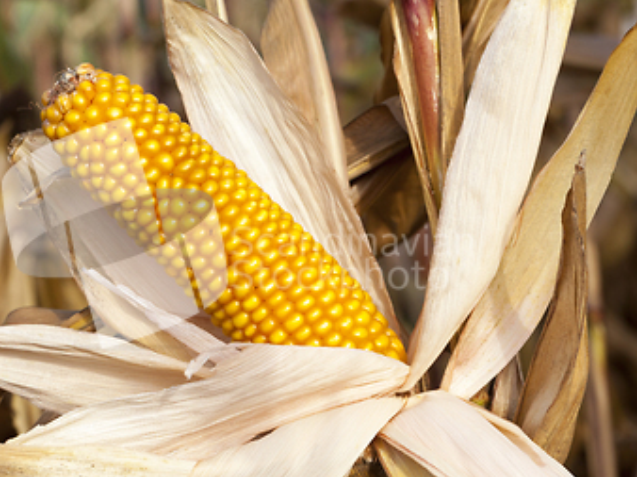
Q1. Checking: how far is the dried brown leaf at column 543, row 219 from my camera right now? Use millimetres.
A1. Approximately 312 mm.

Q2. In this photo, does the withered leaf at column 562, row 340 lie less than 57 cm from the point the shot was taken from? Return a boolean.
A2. True

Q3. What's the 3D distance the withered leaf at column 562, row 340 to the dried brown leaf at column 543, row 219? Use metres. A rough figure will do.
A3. My estimate is 0.05 m.

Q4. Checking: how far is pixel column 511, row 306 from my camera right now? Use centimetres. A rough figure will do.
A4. Estimated at 32 cm.

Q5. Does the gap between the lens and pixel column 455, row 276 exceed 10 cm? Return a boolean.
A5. True

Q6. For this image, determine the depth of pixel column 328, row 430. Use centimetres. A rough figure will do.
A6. Maybe 29 cm.

